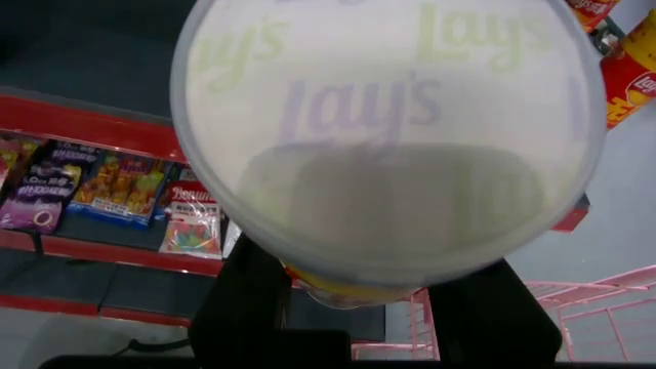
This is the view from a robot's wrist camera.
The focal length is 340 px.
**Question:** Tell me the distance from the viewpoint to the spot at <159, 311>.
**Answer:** About 1.023 metres

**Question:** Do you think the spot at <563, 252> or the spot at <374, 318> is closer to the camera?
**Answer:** The spot at <374, 318>

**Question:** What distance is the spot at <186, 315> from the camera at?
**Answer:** About 1.028 metres

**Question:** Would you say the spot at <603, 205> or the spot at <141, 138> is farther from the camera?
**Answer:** The spot at <603, 205>

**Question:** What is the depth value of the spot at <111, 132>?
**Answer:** About 0.372 metres

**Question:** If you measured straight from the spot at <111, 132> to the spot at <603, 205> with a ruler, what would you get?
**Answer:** About 1.999 metres

